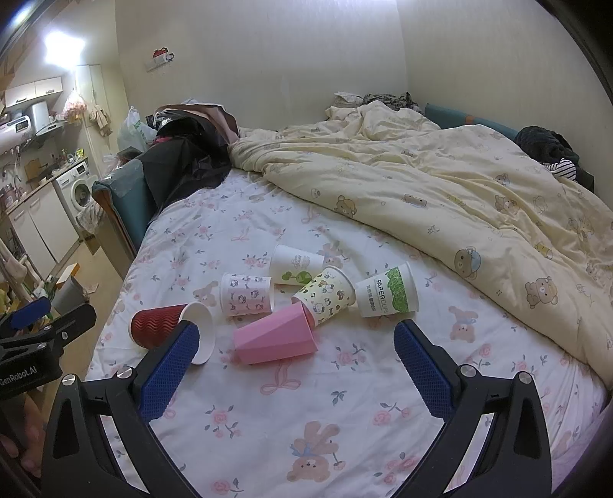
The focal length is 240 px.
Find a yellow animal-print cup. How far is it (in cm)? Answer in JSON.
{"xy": [325, 293], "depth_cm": 30.8}
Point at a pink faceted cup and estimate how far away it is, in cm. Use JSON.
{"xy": [274, 339], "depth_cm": 26.7}
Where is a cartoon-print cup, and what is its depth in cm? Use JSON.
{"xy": [247, 294], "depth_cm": 32.4}
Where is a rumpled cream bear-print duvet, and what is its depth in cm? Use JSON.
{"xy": [440, 183], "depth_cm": 49.0}
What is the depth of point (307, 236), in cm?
51.0
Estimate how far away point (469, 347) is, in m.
0.24
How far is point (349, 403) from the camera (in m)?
0.23
